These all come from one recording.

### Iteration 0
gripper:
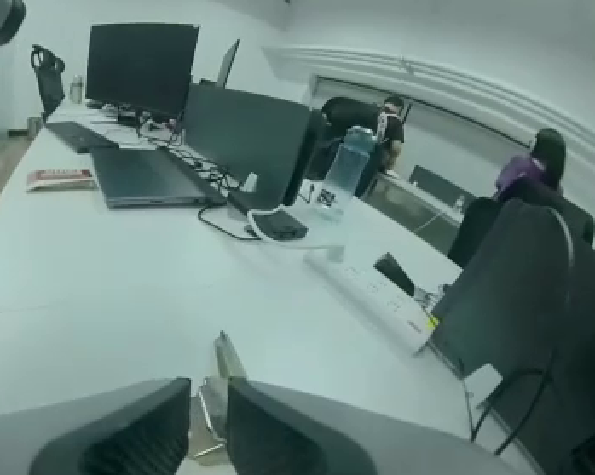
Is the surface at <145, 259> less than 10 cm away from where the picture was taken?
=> No

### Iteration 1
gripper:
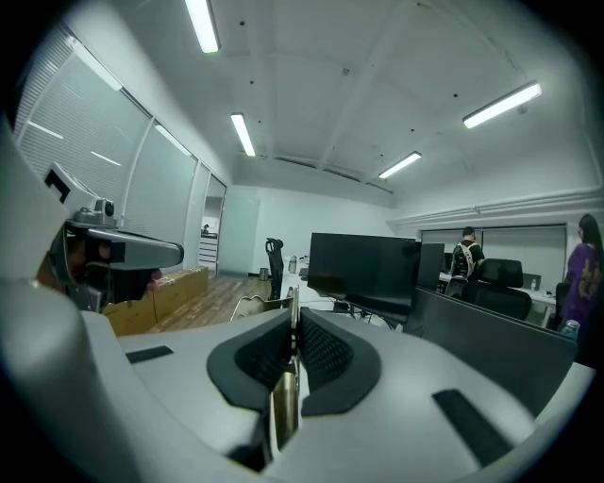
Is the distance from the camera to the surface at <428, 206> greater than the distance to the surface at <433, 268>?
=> Yes
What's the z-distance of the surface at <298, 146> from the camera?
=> 329.4 cm
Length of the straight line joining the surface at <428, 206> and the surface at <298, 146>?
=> 376.1 cm
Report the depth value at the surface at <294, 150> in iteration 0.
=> 57.0 cm
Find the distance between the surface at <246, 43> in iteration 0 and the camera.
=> 397.2 cm

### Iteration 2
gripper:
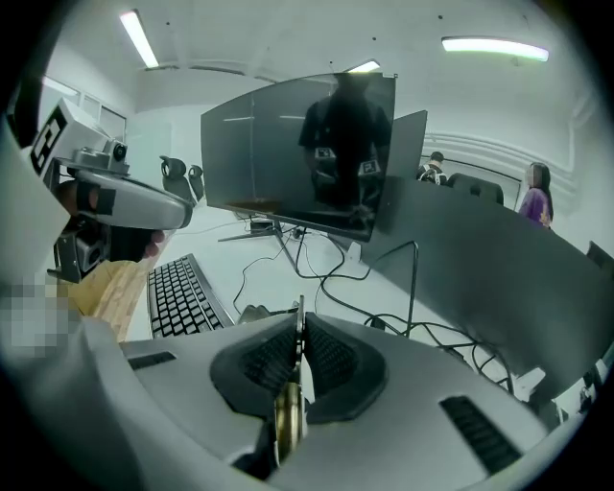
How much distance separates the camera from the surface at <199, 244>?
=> 43.6 cm

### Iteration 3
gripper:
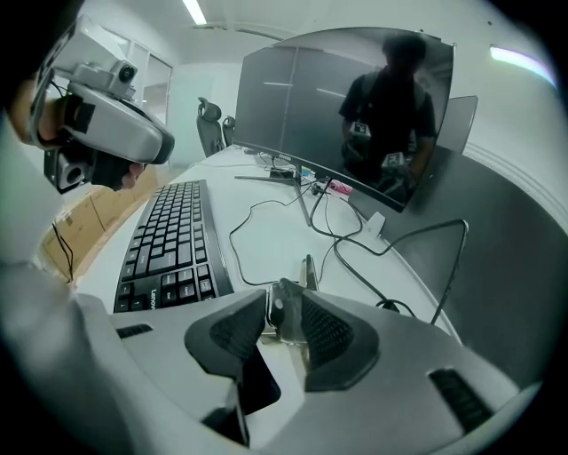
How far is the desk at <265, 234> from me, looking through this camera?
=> 24.0 cm
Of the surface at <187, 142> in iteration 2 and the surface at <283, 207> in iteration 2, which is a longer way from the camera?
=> The surface at <187, 142> in iteration 2
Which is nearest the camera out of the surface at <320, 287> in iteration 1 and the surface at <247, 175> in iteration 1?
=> The surface at <320, 287> in iteration 1
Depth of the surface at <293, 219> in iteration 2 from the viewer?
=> 37.9 cm
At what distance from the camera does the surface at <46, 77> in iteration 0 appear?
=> 97.8 cm
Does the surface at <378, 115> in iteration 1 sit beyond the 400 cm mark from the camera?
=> No
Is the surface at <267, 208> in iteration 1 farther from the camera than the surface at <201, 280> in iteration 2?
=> Yes
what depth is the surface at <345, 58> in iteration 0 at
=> 337.6 cm
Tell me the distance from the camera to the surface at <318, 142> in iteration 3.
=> 27.3 cm
